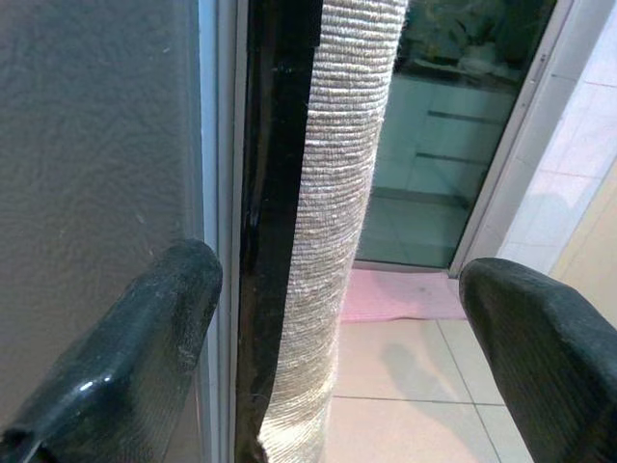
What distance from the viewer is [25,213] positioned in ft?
0.326

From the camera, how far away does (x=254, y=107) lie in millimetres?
81

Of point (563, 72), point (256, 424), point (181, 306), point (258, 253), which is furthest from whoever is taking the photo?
point (563, 72)

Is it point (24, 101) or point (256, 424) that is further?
point (256, 424)

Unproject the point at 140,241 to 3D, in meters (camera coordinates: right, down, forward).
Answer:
(-0.045, 0.002, 0.103)

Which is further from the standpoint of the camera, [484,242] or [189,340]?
[484,242]

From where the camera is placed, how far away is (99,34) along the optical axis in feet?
0.258

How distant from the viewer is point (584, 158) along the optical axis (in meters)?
1.098

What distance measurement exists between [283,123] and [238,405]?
10.2 centimetres

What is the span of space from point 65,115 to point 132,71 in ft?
0.062

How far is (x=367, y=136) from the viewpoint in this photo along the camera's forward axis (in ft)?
0.318

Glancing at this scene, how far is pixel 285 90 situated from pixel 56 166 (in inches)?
2.31

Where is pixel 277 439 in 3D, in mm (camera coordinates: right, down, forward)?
(-13, 79, 149)

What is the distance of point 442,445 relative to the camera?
950 millimetres

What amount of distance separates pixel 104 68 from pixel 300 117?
0.140ft

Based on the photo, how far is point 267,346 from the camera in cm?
12.1

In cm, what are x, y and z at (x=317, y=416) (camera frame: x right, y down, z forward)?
(0.3, 7.5, 16.1)

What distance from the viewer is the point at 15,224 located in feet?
0.333

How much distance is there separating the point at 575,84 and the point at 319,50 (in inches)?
47.63

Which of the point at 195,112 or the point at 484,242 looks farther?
the point at 484,242

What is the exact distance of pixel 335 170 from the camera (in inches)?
3.79

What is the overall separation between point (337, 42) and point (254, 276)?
61 millimetres

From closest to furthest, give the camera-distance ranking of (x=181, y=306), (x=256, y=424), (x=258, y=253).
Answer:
1. (x=181, y=306)
2. (x=258, y=253)
3. (x=256, y=424)
